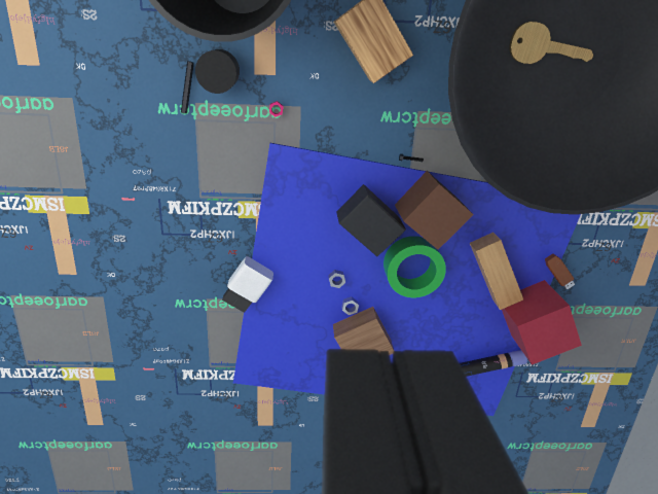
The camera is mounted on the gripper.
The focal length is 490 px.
Distance between the nut near <270, 110> and the cylinder near <217, 71> please
Answer in cm. No need to be exact. Leave out the unit.
=> 5
Distance between the cube near <433, 210> and the bolt near <409, 157> please
Answer in cm. No need to be exact. Leave out the unit.
=> 5
Distance between the block near <370, 220> and the surface at <596, 134> please
Answer in cm. No need to be exact. Leave out the unit.
=> 18
Distance between the surface at <120, 98> and the surface at <313, 215> please
Answer in cm. No need to be exact. Leave out the unit.
=> 16
Distance between the surface at <264, 218> and the surface at <309, 280> please
Answer in cm. No need to be exact. Leave out the unit.
=> 7
Distance between the surface at <177, 108> and the surface at <497, 162> please
Answer in cm. No need to be exact. Leave out the unit.
=> 23
I need to know: is the bolt near <409, 157> over 90 centimetres from the camera? Reply YES or NO.
=> NO
Camera distance of the cylinder near <217, 71> (cm)? No need to be exact. Leave out the unit.
=> 33
